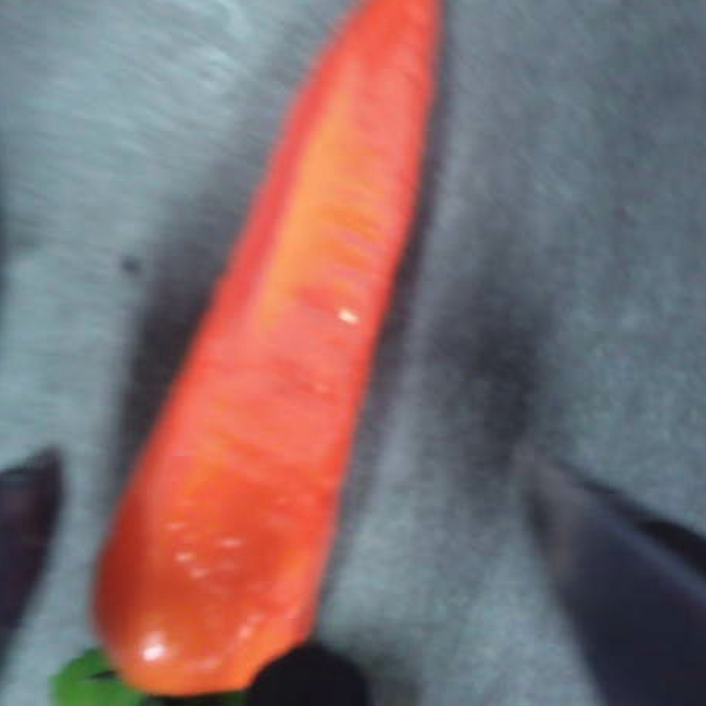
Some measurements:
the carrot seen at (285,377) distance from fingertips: 2 cm.
